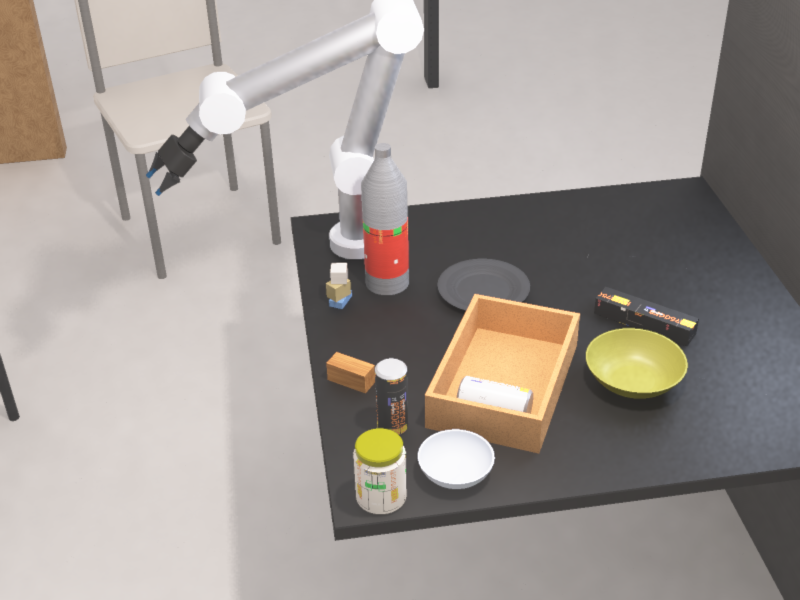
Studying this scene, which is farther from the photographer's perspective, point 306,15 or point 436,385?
point 306,15

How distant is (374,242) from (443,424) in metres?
0.433

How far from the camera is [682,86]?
4335 millimetres

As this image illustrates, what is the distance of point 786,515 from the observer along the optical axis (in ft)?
7.531

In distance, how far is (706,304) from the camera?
7.052 feet

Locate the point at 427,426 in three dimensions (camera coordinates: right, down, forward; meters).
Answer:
(0.047, 0.217, 1.882)

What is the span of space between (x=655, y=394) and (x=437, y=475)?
40.8cm

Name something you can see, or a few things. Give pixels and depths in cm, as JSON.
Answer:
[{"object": "box", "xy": [646, 315], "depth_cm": 206.3}, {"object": "bowl", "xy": [636, 362], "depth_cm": 200.5}]

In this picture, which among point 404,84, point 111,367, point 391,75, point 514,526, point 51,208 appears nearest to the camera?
point 391,75

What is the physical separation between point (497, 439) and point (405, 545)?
74.1 centimetres

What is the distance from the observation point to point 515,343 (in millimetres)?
2060

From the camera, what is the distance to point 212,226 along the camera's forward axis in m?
3.585

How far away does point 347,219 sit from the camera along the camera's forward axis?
226.6 centimetres

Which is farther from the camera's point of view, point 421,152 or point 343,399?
point 421,152

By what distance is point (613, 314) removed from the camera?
210.7 centimetres

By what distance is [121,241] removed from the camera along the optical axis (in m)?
3.524

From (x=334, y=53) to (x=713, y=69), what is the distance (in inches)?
110.82

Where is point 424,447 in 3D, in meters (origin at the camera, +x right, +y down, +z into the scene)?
(0.040, 0.242, 1.802)
